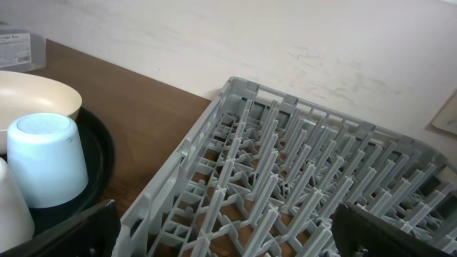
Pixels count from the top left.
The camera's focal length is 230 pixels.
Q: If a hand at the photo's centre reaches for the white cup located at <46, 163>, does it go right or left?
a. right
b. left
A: b.
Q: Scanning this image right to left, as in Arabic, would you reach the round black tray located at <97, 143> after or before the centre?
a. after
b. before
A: a.
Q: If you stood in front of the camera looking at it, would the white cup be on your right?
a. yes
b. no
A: a.
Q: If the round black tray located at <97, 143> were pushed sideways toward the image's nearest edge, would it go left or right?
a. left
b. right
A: a.
